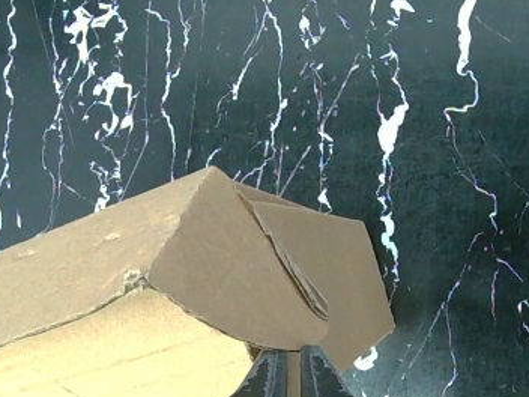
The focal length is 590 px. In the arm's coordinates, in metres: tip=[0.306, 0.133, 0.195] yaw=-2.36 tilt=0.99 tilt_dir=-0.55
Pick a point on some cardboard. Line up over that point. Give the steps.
Cardboard: pixel (140, 280)
Going straight down, the gripper lands at: (411, 340)
Gap right in the image ≈ -0.020 m
Gap up in the image ≈ 0.018 m
Image right, in the arm's axes = (cos(yaw), sin(yaw)) = (cos(-2.36), sin(-2.36)) = (-0.710, -0.704)
Image up, in the arm's axes = (-sin(yaw), cos(yaw)) = (0.704, -0.710)
Move = gap right × image right + gap up × image up = -0.020 × (-0.710, -0.704) + 0.018 × (0.704, -0.710) = (0.027, 0.001) m
New position = tip + move = (0.306, 0.133) + (0.027, 0.001) = (0.333, 0.134) m
Length of the move = √(0.027² + 0.001²) = 0.027 m
Already lined up (within 0.02 m)? 0.027 ≥ 0.02, so no
